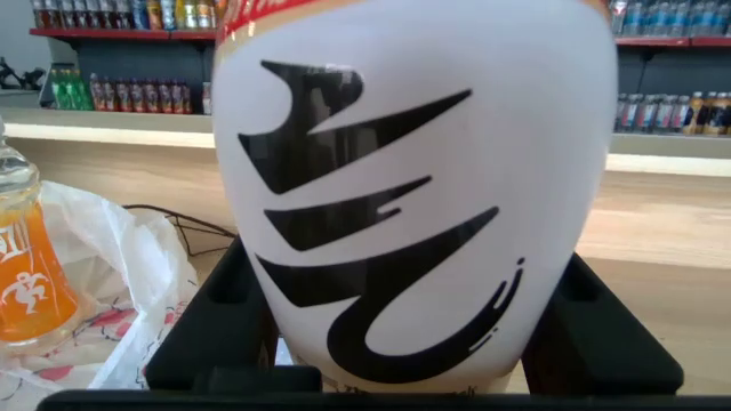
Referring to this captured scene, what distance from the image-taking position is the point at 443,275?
62mm

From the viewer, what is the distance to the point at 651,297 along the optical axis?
41.5 centimetres

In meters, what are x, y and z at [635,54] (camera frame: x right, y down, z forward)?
(1.255, -0.701, 1.672)

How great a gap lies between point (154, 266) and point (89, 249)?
9.2 cm

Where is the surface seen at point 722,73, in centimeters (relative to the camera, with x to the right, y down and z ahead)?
(164.5, -61.0, 166.6)

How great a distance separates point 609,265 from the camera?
47.9 centimetres

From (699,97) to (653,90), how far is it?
0.696 feet

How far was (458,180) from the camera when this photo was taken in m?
0.055

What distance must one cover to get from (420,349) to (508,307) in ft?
0.060

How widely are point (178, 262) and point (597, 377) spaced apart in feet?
1.133

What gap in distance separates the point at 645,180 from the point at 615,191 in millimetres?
36

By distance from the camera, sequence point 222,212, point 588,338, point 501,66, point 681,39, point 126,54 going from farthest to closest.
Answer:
point 126,54
point 681,39
point 222,212
point 588,338
point 501,66

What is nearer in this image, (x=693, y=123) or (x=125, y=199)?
(x=125, y=199)

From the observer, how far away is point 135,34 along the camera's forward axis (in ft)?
5.473

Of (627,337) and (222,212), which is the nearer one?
(627,337)

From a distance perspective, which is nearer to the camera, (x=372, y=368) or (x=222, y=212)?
(x=372, y=368)

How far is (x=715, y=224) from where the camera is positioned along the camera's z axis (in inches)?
18.32

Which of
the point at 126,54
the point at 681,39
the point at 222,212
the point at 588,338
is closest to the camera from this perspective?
the point at 588,338

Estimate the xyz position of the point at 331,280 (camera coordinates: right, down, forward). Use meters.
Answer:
(-0.005, 0.013, 0.065)

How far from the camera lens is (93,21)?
1.677 meters

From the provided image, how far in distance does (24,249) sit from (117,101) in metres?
1.823

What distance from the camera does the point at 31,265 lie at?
311 millimetres

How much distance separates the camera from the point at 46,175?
0.616 m
